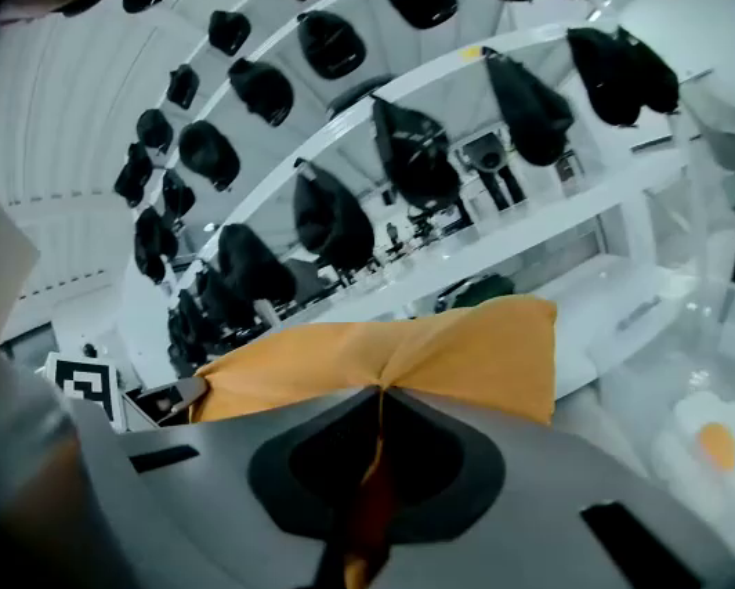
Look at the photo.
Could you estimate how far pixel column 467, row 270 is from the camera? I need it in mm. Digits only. 396
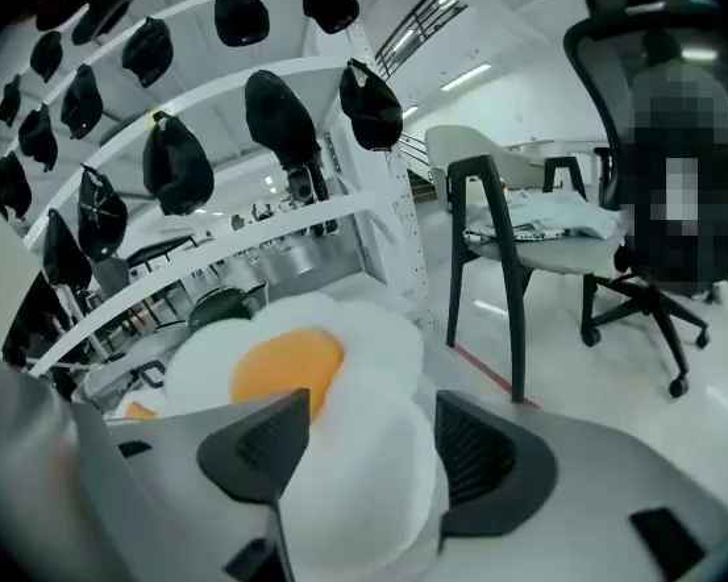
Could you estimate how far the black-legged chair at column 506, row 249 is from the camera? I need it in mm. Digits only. 315
